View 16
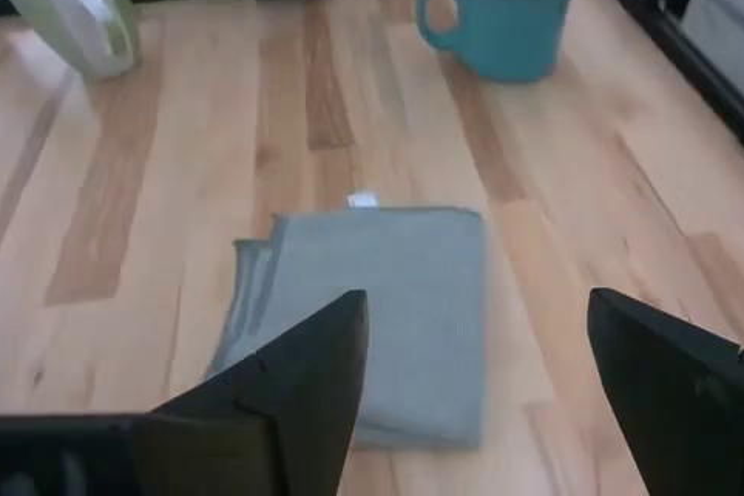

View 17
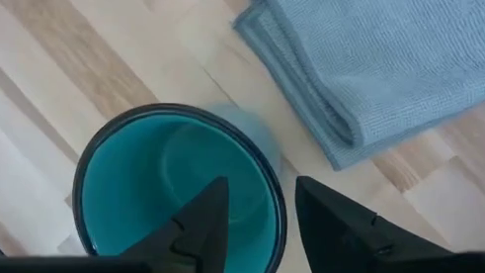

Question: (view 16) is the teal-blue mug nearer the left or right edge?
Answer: right

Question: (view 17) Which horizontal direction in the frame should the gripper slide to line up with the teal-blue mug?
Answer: left

